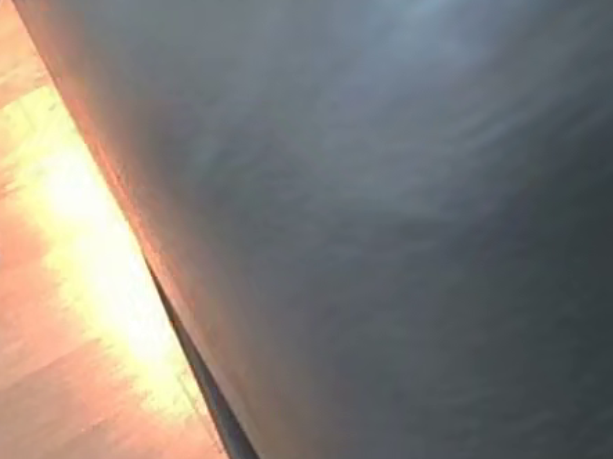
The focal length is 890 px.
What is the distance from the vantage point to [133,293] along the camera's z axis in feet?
3.689

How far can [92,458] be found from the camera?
96.3 cm

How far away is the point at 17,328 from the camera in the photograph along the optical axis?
1134 millimetres

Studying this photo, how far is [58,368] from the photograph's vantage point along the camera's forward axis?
1.066 m

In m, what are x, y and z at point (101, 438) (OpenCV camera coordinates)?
(-0.231, 0.236, 0.977)

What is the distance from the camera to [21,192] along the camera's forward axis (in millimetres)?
1331

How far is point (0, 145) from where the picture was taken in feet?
4.702

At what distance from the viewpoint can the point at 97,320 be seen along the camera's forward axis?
1109mm

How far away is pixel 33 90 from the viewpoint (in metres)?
1.530

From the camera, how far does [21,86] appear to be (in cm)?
154.5
